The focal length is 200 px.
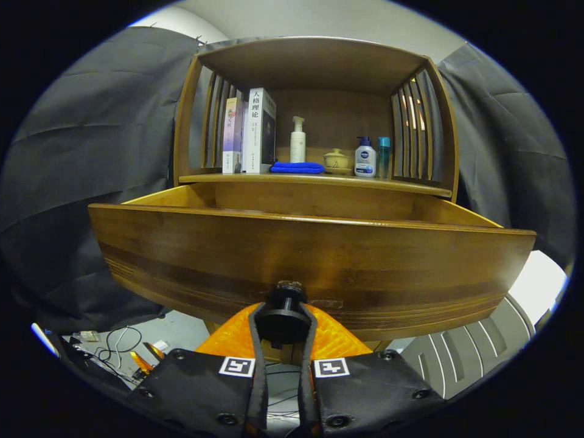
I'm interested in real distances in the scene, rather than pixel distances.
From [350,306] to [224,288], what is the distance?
10.7 centimetres

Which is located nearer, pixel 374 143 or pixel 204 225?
pixel 204 225

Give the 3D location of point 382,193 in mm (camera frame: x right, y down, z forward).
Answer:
(192, -64, 389)

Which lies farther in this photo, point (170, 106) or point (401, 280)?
point (170, 106)

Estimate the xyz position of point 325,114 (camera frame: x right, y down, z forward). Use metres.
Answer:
(0.114, -0.412, 0.587)

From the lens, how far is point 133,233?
0.491 feet

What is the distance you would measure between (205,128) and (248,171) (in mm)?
176

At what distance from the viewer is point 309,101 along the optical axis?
0.581 m

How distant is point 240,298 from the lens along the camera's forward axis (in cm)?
15.1

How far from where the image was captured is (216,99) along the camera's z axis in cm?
43.2

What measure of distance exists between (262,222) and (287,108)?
645 millimetres

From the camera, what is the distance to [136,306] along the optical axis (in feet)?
2.063

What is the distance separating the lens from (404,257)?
0.129 meters

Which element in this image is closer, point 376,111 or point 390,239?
point 390,239

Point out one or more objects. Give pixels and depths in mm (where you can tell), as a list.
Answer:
- black round knob (284, 316)
- white pump bottle (297, 142): 526 mm
- cabinet (445, 121)
- drawer (314, 255): 136 mm
- folded blue cloth (297, 166): 495 mm
- small beige lidded cup (336, 160): 515 mm

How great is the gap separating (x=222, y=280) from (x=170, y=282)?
64 mm

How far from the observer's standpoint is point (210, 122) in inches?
17.49

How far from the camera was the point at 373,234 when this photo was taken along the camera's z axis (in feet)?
0.419
